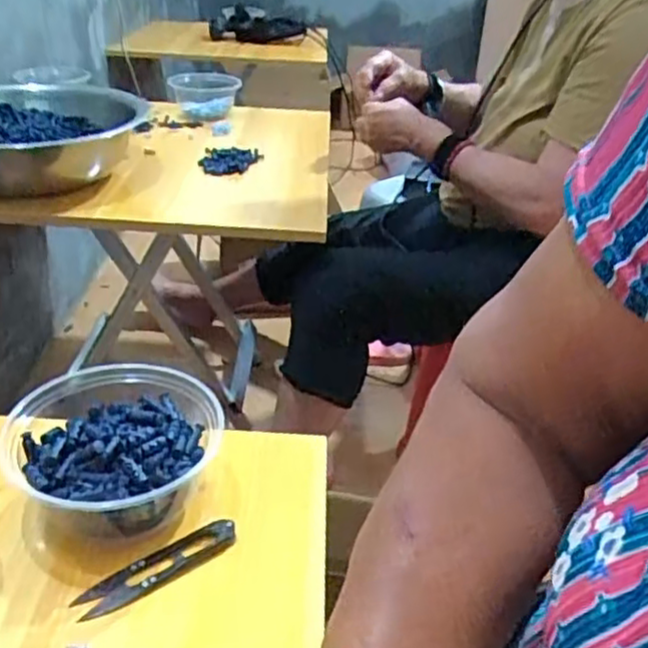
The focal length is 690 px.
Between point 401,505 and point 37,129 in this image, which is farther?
point 37,129

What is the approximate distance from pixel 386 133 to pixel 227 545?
724mm

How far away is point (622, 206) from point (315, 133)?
1133 millimetres

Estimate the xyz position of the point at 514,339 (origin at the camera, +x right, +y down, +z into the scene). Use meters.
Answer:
(0.079, 0.006, 0.292)

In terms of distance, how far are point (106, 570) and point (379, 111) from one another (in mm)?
782

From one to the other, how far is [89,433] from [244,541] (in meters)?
0.12

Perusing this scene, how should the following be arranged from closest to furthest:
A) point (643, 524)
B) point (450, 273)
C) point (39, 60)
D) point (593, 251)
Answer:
point (643, 524)
point (593, 251)
point (450, 273)
point (39, 60)

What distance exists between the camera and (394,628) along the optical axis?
276 mm

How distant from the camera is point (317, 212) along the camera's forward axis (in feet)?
3.37

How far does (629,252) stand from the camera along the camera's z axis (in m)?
0.23

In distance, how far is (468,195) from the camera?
0.97 metres

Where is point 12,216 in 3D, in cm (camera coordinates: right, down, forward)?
(-38.6, -13.3, 84.5)

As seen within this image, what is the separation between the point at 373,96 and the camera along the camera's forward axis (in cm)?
105.9

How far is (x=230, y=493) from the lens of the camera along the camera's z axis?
473mm

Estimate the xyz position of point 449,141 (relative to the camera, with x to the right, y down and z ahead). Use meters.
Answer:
(0.181, -0.264, 1.007)

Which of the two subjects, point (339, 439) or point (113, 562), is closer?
point (113, 562)

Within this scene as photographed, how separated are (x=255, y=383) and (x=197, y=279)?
0.24m

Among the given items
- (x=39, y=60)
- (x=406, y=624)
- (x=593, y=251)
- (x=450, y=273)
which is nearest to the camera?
(x=593, y=251)

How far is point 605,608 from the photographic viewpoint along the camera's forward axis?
216mm

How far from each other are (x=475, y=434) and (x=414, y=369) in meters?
1.21

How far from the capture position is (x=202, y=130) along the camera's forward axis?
1186 mm

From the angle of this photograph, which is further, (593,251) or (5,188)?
(5,188)

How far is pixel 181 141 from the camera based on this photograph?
44.84 inches
